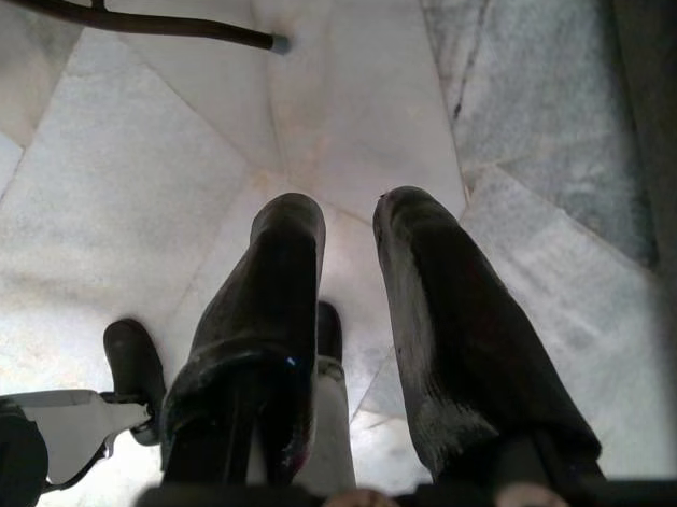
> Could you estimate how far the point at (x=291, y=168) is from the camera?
approx. 0.666 meters
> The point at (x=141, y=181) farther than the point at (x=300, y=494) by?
approx. 0.608 meters
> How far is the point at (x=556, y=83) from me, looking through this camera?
approx. 0.658 meters
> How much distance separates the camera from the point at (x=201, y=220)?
approx. 0.671 meters
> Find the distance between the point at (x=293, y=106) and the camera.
approx. 0.664 meters
